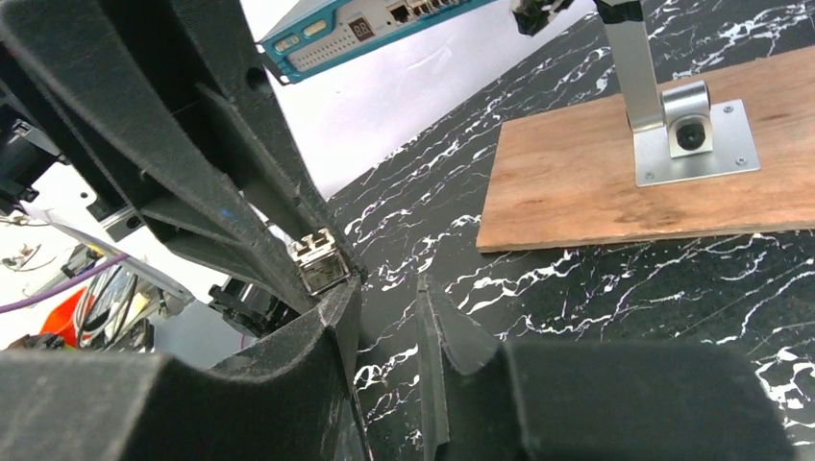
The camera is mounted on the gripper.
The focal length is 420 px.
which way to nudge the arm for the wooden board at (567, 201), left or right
I'd say right.
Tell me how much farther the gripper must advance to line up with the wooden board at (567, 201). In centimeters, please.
23.9 cm forward.
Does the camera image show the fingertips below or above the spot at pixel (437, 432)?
The fingertips appear above the spot at pixel (437, 432) in the camera image.
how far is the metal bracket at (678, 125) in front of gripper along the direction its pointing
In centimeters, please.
Approx. 23.9 cm.
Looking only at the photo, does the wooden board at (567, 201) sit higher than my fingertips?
Yes.
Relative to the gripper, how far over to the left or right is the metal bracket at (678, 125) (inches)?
From here, 10.3 in to the right.
